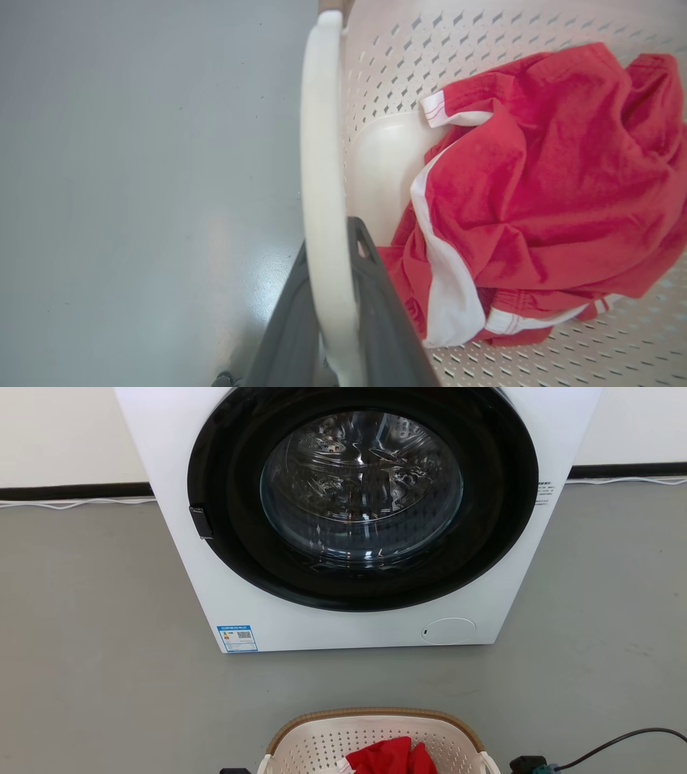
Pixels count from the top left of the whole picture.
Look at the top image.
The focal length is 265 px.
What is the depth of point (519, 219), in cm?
16.0
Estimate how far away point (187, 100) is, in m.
0.411
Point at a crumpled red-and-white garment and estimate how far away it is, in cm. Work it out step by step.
Pixel: (537, 187)
Opposite edges: (511, 63), (557, 324)
Span in pixels = sqrt((557 - 511)^2 + (324 - 63)^2) = 265 px
Physical span ≈ 17.1 cm
Depth = focal length * physical span / span in pixels = 265 * 17.1 / 265 = 17.1 cm
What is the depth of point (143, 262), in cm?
37.6
